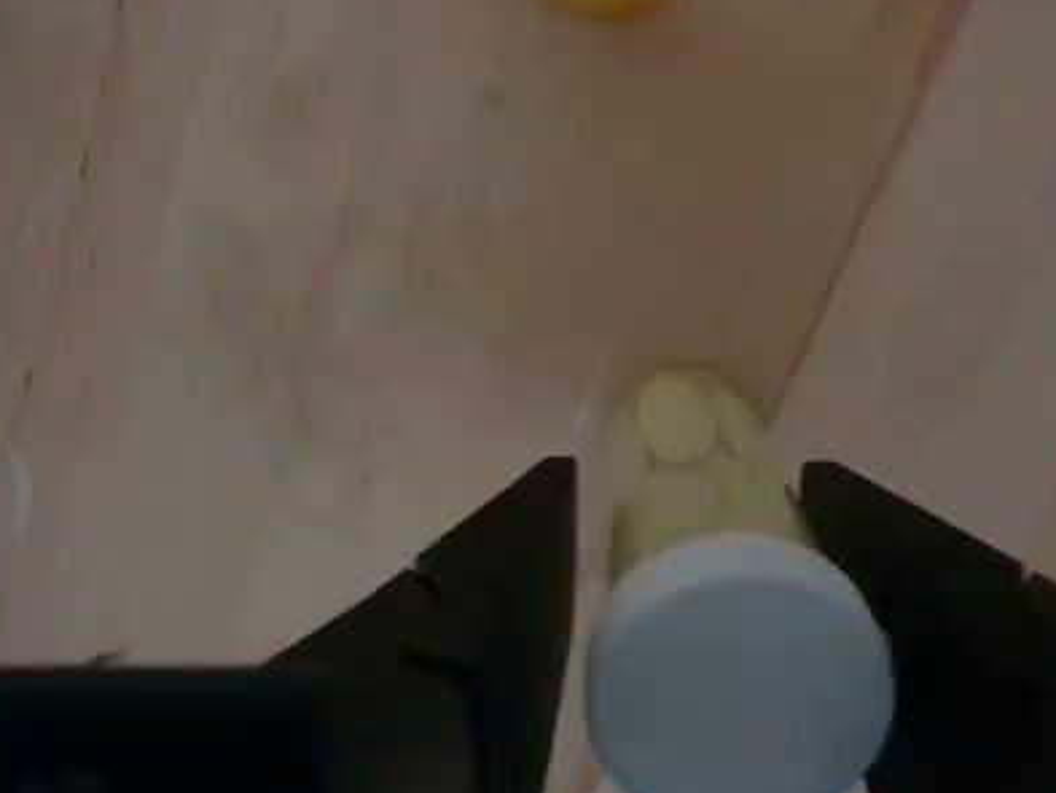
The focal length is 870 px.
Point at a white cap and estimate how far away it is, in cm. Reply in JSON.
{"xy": [740, 668], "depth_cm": 7.0}
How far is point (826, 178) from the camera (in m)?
0.129
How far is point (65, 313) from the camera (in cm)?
12.8
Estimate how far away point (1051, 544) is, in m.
0.151
